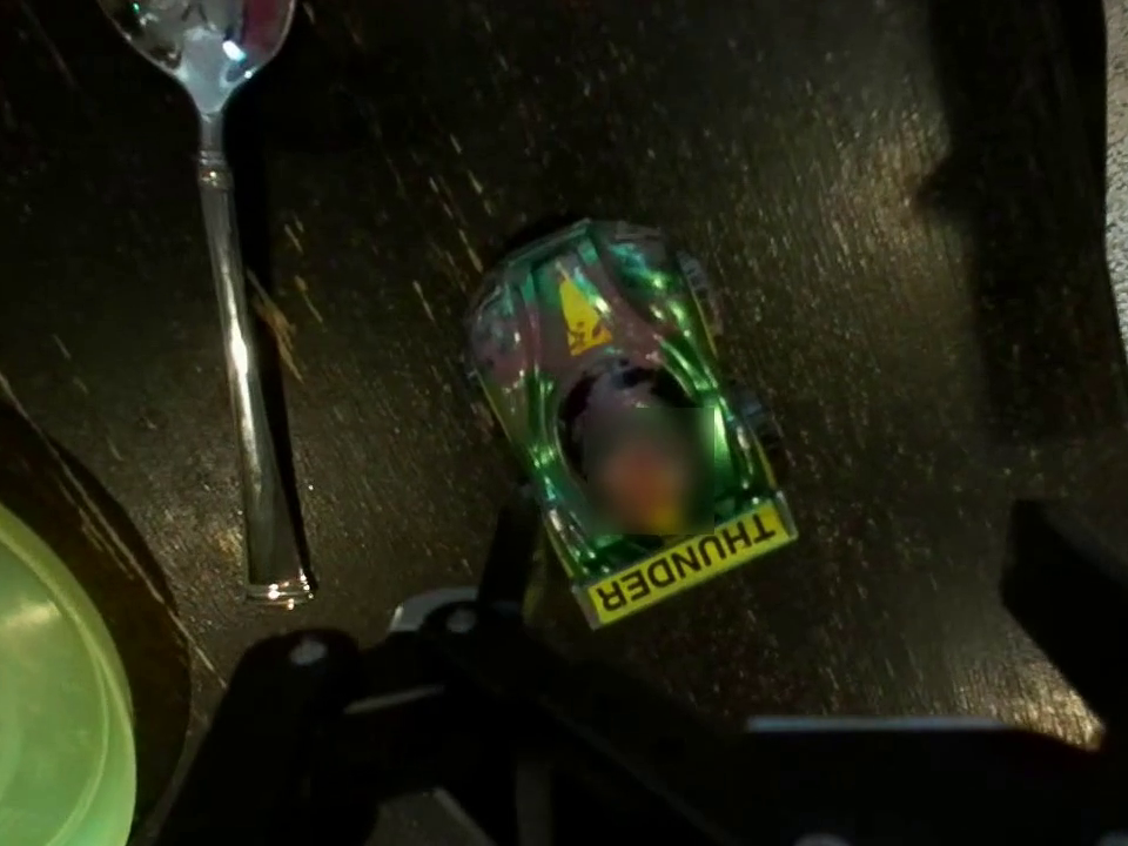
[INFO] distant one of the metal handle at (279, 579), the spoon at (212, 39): metal handle
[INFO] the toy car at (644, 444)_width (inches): 1.9
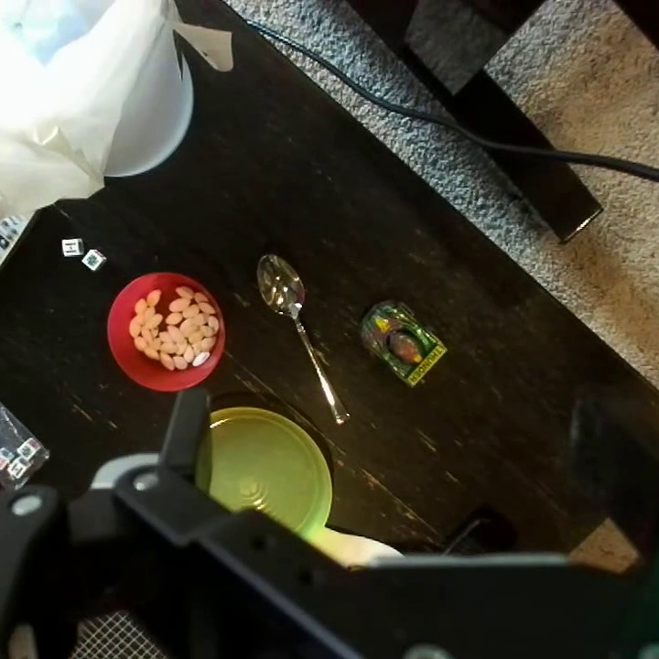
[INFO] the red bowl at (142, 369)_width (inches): 5.0
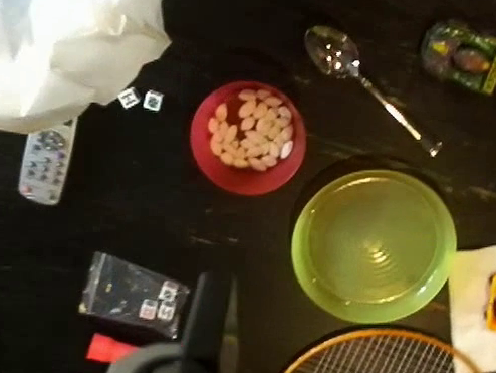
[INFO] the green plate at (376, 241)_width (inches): 7.4
